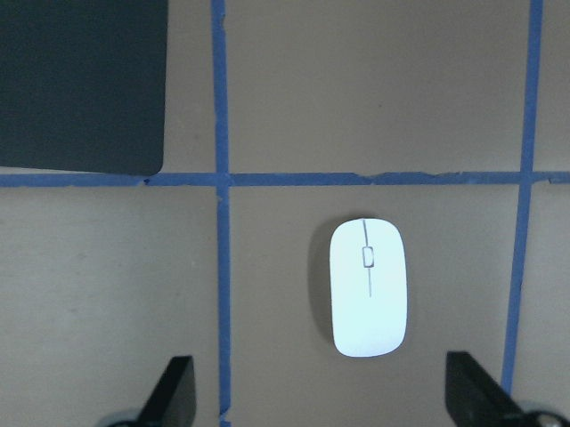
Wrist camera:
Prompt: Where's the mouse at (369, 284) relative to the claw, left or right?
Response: Right

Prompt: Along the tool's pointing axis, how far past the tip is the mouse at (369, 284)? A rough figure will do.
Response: 6 in

